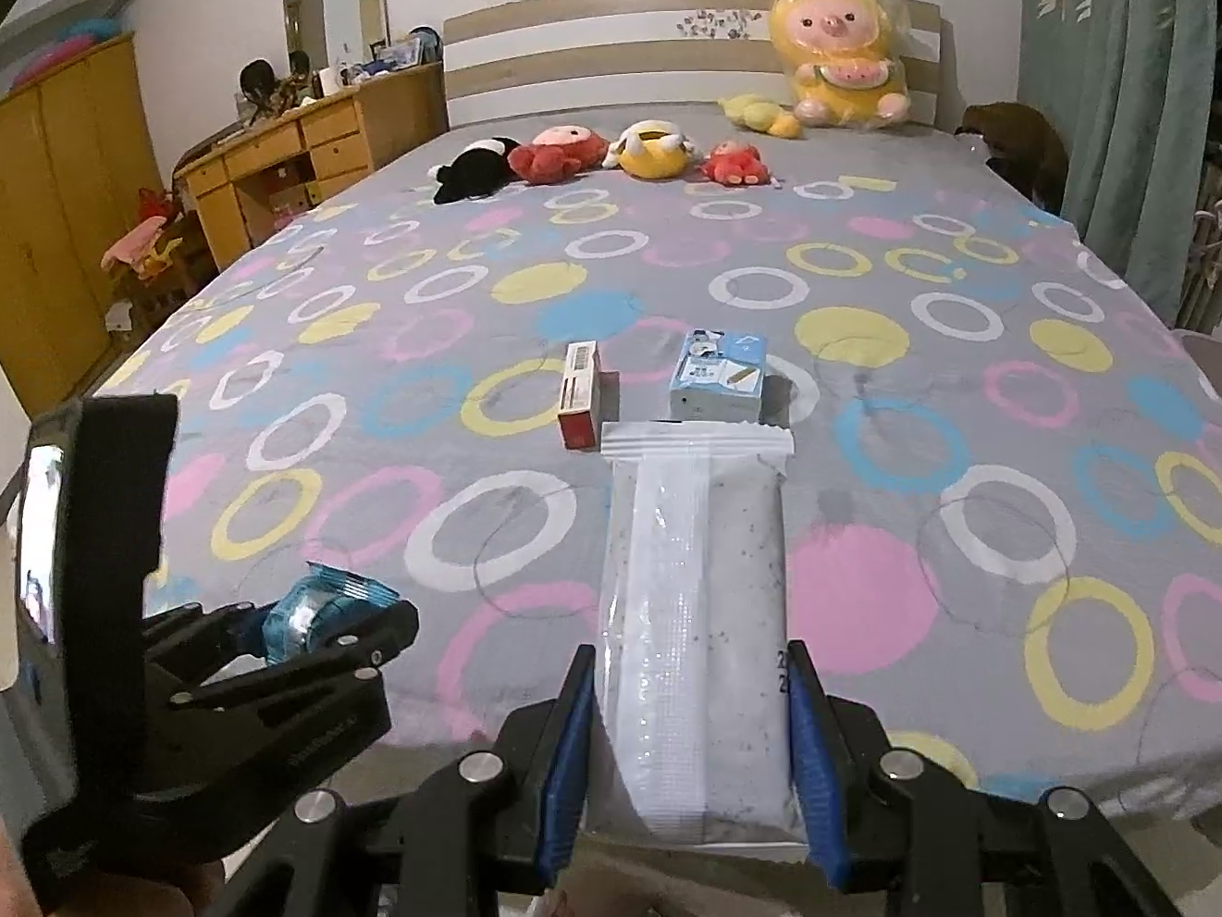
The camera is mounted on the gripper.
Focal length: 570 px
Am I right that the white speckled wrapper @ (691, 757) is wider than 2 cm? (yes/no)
Yes
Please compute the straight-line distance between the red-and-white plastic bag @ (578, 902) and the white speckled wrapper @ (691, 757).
48.7 cm
